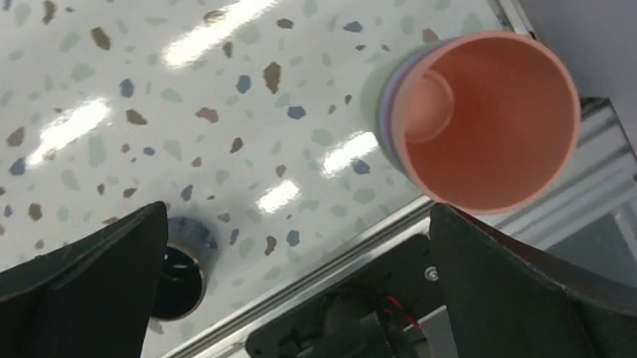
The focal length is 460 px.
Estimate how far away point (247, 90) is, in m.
0.398
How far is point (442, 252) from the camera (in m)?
0.137
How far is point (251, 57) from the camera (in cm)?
39.3
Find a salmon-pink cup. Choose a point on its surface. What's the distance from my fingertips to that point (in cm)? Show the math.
Where the fingertips would meet: pixel (297, 213), depth ≈ 14.9 cm
Salmon-pink cup: pixel (485, 116), depth ≈ 31.3 cm
Forward = object depth − fingertip depth = 31.3 − 14.9 = 16.4 cm
Right of the fingertips ≈ 12.7 cm
Down from the fingertips ≈ -4.6 cm
Distance = √(forward² + right² + down²) = √(16.4² + 12.7² + (-4.6)²) = 21.2 cm
